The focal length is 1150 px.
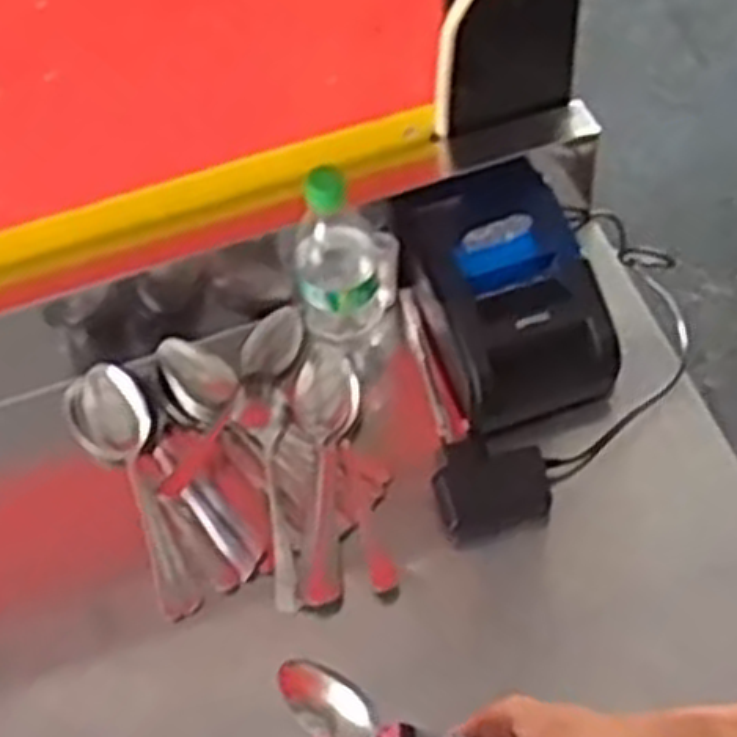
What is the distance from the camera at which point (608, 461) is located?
0.762m

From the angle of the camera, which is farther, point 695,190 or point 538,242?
point 695,190

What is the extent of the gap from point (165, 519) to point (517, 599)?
0.781ft

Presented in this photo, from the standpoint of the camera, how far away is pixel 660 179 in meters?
1.997

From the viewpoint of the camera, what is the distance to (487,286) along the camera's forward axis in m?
0.785

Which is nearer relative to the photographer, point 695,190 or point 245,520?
point 245,520

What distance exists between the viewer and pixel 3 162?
746 mm

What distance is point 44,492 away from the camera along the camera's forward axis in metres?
0.853

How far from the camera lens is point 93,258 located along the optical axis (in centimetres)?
81.6

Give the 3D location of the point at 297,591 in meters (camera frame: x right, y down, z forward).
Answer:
(-0.044, 0.143, 0.740)

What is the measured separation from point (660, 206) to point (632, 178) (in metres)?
0.071

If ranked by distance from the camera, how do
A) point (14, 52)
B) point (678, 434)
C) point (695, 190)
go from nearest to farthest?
point (14, 52) → point (678, 434) → point (695, 190)

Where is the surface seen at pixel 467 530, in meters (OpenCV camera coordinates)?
(0.065, 0.106, 0.747)

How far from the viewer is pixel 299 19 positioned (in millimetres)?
721

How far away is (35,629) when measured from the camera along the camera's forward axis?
2.762ft

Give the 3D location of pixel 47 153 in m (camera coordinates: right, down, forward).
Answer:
(-0.201, -0.136, 0.757)

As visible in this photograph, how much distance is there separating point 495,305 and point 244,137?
20.6 centimetres

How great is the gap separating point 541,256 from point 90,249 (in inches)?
12.18

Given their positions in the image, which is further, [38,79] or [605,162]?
[605,162]

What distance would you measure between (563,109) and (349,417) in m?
0.277

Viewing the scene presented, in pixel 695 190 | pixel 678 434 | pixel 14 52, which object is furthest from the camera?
pixel 695 190

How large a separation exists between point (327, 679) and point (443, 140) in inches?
16.49

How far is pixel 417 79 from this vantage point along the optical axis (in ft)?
2.537
